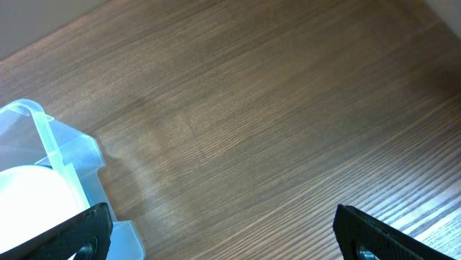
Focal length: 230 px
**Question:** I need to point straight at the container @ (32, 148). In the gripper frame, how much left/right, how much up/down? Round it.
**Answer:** Left 31cm; down 11cm.

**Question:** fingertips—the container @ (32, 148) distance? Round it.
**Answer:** 41cm.

